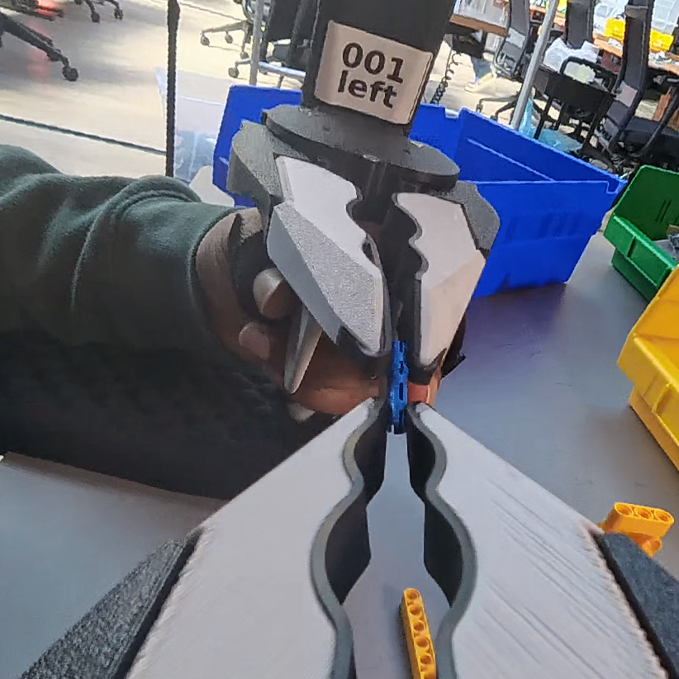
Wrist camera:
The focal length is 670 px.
For my depth test, please say which of the spot at (x=548, y=88) and the spot at (x=92, y=103) is the farther object. Reply in plain English. Answer: Probably the spot at (x=92, y=103).
Tell me the distance between the camera and the spot at (x=155, y=228). Reply in plain English. Answer: Looks like 12.9 in.
Please compute the straight-line distance between the spot at (x=92, y=103) and the spot at (x=548, y=88). Reply in plain English. Answer: I get 83.2 in.
